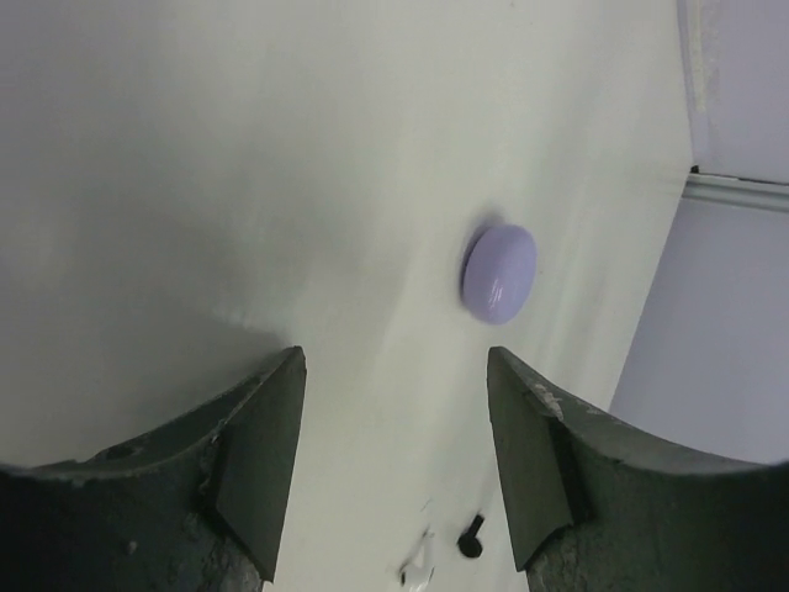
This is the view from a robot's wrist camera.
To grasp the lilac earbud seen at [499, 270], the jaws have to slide right.
